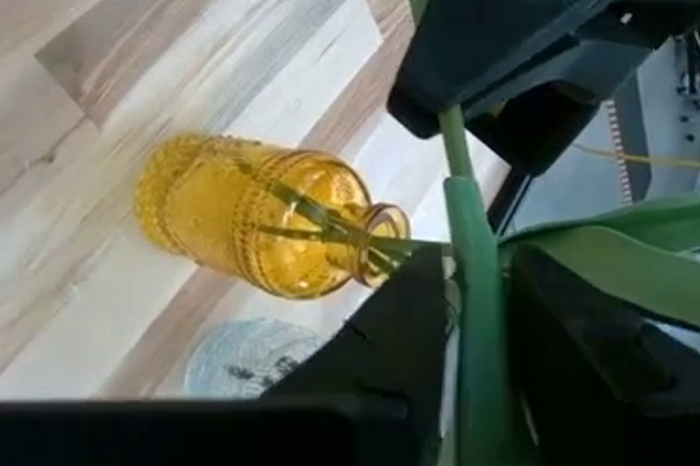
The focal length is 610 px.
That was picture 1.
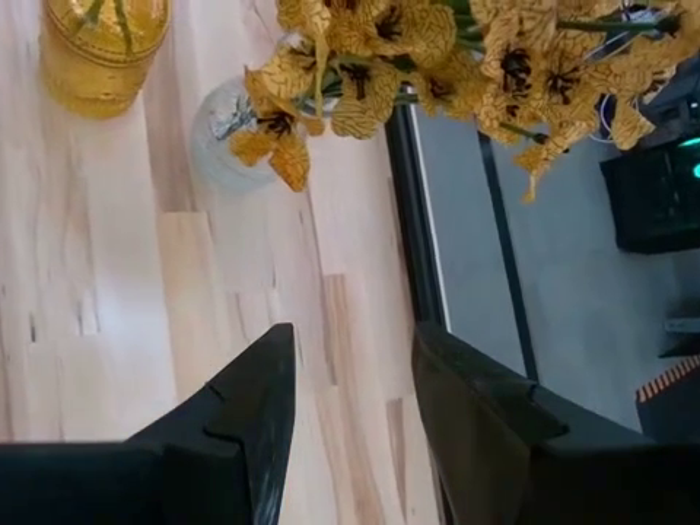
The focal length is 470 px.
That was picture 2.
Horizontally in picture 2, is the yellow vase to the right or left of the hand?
left
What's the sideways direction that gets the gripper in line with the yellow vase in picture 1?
left
